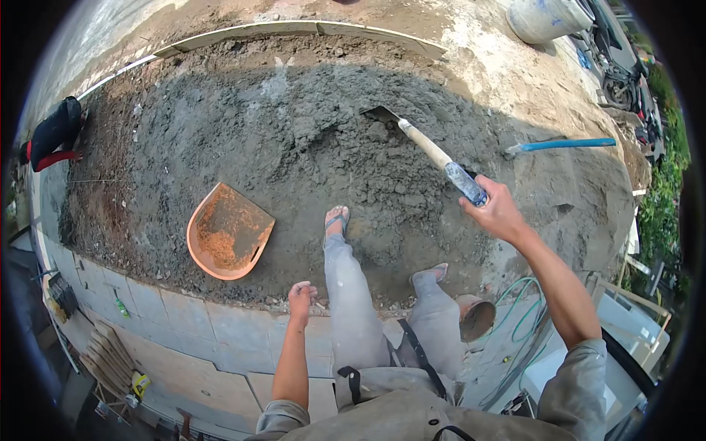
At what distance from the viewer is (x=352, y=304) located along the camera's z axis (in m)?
0.555

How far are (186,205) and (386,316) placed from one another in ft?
4.317

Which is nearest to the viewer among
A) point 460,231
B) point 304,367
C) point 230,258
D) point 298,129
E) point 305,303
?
point 304,367

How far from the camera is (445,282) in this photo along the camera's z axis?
1.251 metres

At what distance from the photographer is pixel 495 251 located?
1267 mm

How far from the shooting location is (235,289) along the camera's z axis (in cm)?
112.9

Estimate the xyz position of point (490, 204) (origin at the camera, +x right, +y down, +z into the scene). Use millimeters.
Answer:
(218, -27, 312)

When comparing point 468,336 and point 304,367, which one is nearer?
point 304,367

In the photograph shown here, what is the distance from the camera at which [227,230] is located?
105.7cm

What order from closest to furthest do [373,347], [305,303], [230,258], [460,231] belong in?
[373,347] → [305,303] → [230,258] → [460,231]

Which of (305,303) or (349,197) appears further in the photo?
(349,197)

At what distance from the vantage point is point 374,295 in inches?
48.04

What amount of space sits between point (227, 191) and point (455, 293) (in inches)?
57.03

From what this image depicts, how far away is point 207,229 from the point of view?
1.013 metres

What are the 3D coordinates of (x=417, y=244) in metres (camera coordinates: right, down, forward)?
(0.353, 0.127, 1.215)

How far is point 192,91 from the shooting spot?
0.876 m

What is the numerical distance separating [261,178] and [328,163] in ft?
1.101

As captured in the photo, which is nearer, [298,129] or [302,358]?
[302,358]

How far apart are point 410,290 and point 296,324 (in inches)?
34.32

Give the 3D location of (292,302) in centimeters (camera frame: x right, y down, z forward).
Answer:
(-16.5, 21.9, 56.8)

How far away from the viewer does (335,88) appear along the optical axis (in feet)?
2.922

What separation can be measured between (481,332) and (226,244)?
5.266ft

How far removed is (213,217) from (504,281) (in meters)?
1.949
